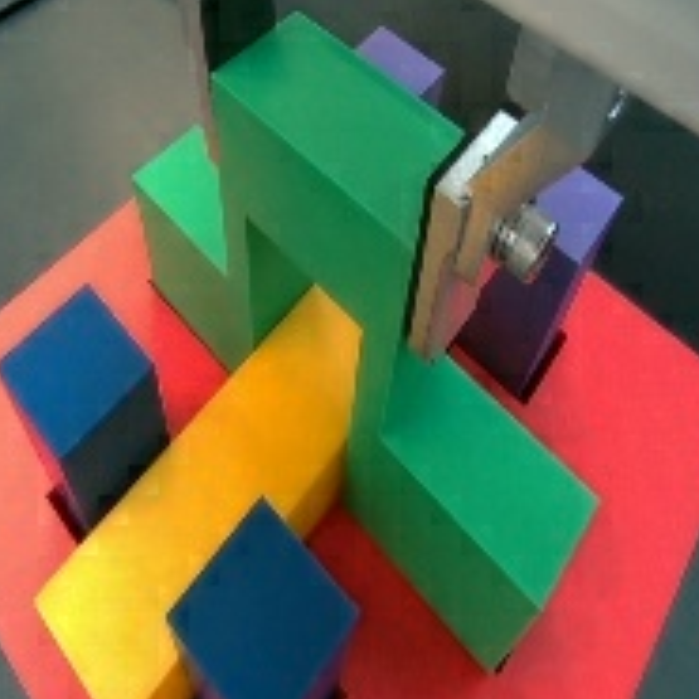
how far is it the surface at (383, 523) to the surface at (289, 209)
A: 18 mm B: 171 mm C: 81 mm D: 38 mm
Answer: C
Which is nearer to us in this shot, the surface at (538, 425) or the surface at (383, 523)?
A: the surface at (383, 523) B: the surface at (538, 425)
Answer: A
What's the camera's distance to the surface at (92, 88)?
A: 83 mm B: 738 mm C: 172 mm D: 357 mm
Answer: D
